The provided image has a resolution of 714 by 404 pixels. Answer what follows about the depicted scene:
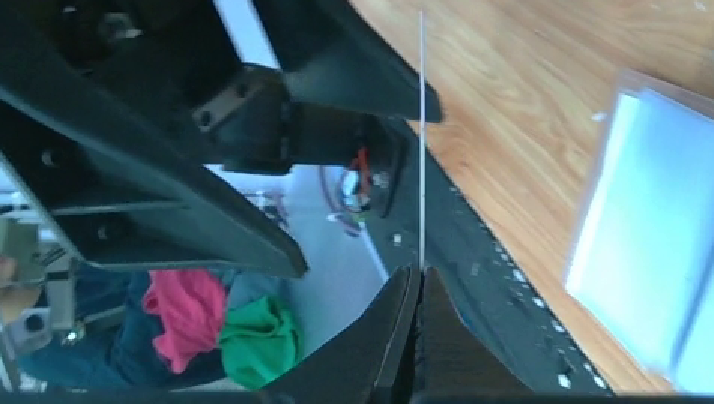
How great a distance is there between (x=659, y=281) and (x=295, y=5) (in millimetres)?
165

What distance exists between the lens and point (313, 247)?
0.79 metres

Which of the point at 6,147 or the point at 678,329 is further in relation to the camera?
the point at 678,329

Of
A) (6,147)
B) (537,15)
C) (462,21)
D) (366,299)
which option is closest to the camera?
(6,147)

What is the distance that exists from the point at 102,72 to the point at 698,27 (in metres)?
0.21

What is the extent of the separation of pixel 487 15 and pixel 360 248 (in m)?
0.29

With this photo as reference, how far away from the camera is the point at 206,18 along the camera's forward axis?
0.806 feet

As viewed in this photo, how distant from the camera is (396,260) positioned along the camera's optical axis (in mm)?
522

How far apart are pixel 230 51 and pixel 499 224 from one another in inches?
7.37

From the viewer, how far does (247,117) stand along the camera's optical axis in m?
0.53

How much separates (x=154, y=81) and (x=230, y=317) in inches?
29.11

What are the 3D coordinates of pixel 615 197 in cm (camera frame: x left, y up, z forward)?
(-10.4, 0.2, 24.8)

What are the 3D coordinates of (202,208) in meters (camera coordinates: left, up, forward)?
(0.041, -0.001, 0.182)

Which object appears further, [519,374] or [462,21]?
[462,21]

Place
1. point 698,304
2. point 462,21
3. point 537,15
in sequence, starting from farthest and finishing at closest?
point 462,21 → point 537,15 → point 698,304

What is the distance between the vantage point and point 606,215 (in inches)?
9.98

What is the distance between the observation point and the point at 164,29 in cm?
23.0

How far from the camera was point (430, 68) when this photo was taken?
18.61 inches

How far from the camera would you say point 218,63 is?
255 mm

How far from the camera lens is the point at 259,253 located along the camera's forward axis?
7.21 inches

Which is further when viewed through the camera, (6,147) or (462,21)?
(462,21)

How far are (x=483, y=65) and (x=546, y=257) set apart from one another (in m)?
0.13

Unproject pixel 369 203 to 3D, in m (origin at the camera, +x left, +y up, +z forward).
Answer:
(-0.012, -0.001, 0.574)
